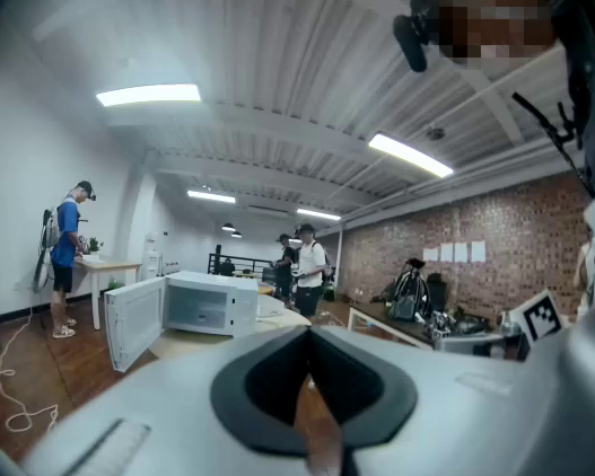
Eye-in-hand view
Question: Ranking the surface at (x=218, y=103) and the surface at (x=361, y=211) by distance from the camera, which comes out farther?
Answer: The surface at (x=361, y=211)

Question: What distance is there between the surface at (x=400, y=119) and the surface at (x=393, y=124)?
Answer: Approx. 0.12 m

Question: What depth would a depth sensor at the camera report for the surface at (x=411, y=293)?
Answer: Approx. 1.11 m

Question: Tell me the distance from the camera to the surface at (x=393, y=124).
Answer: Approx. 1.75 m

